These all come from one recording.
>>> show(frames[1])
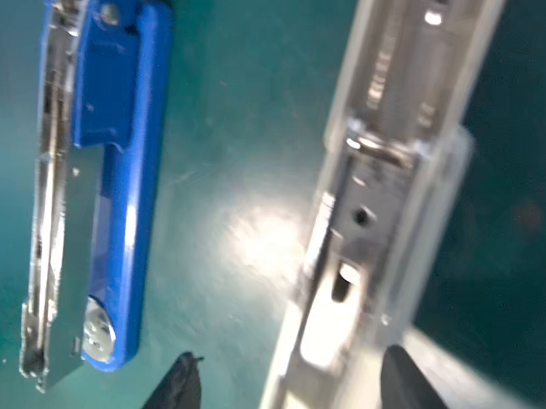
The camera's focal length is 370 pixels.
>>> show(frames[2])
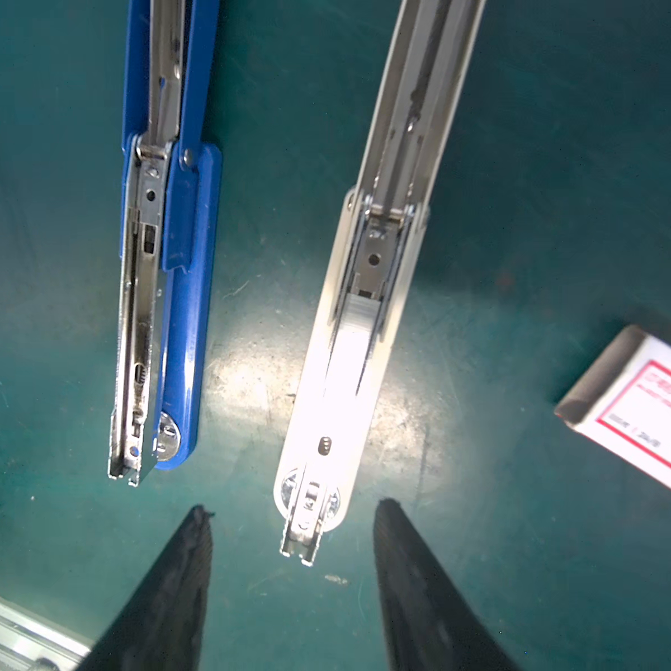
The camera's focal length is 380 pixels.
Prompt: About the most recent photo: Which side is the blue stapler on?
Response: left

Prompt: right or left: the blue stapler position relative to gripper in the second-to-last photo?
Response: left

